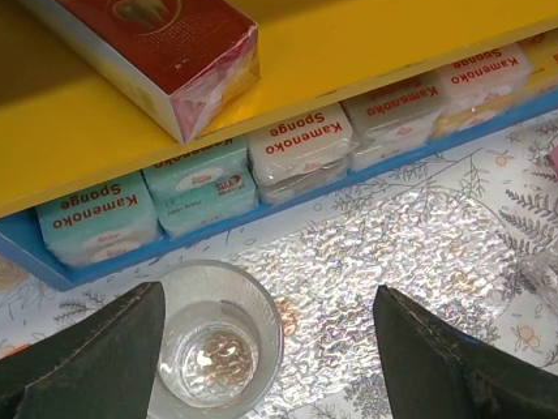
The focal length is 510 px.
**distance from camera to the spot at pixel (486, 240), in centimetres? Digits only.**
39.0

**depth of the spot at pixel (456, 135)
(in centimetres) Digits only.**
41.2

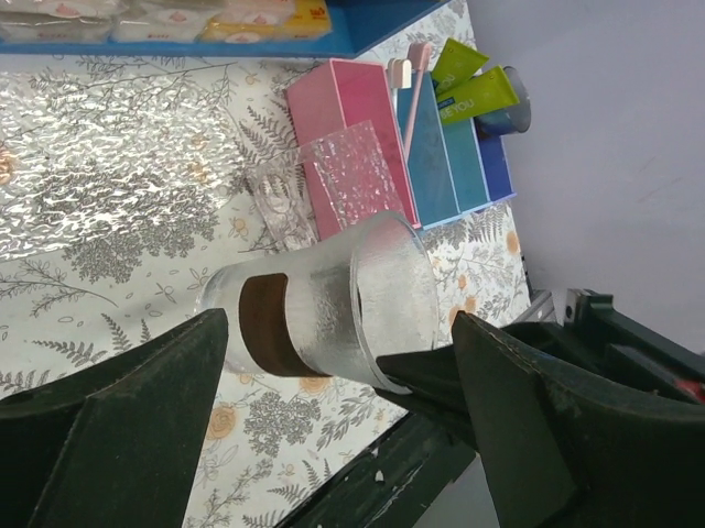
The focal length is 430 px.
**distance from camera to the spot at pixel (424, 352), in centimetres? Digits only.**
20.6

**depth of the spot at pixel (559, 111)
(in centimetres) Digits only.**
69.8

